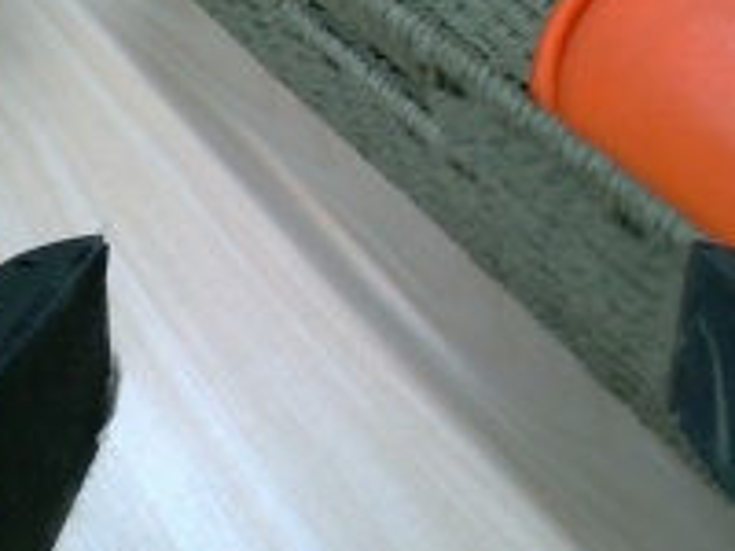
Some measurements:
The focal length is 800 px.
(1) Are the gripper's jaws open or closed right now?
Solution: Open
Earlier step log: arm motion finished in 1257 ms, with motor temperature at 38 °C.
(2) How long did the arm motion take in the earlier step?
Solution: 1257 ms
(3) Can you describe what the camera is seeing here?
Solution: A pale surface with a wood-like grain runs diagonally across the view, with its edge next to a greenish-grey woven textured area. A smooth, bright orange object with a rounded rim is partly visible at the top right. Dark gripper fingers show at the left and right sides.
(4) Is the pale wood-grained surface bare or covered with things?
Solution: Bare in the visible part
(5) If you stretched a string from the pale wooden table located at 141,336 straight to point 435,519, how long would it be?
Solution: approx. 13.1 cm
